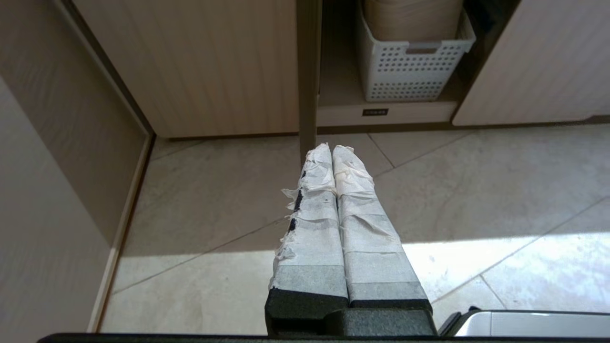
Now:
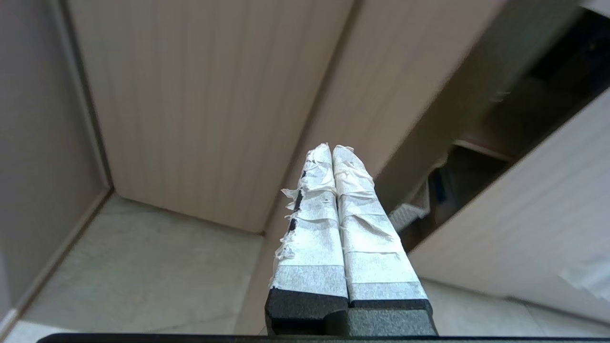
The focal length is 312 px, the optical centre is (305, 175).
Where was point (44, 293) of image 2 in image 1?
[131, 233]
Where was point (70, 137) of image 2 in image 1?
[88, 80]
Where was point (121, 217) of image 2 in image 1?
[171, 157]
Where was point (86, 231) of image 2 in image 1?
[145, 177]
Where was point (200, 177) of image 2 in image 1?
[223, 83]
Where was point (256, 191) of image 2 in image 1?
[281, 78]
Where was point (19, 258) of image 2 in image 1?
[96, 202]
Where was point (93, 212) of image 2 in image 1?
[144, 160]
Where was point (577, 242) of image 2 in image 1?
out of view
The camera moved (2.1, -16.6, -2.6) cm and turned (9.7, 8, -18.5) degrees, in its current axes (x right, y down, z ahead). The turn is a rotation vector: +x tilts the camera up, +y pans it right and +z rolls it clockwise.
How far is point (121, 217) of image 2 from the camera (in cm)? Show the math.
In image 1: (171, 157)
Lens distortion: small
With the camera's turn undone = (171, 157) rotated by (-9.7, -8, 18.5) degrees = (123, 158)
Parallax in y = 158 - 217 = -59 px
Pixels from centre = 158 - 175 = -17 px
Depth = (focal length × move down - pixels from centre × move ahead) / parallax = (312 × (-16.6) - (-17) × (-2.6)) / (-59) = (-5179.2 - 44.2) / (-59) = -5223.4 / (-59) = 88.5 cm
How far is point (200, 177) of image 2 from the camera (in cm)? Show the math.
In image 1: (223, 83)
Lens distortion: small
With the camera's turn undone = (223, 83) rotated by (-9.7, -8, 18.5) degrees = (205, 107)
Parallax in y = 107 - 177 = -70 px
Pixels from centre = 107 - 175 = -68 px
Depth = (focal length × move down - pixels from centre × move ahead) / parallax = (312 × (-16.6) - (-68) × (-2.6)) / (-70) = (-5179.2 - 176.8) / (-70) = -5356 / (-70) = 76.5 cm
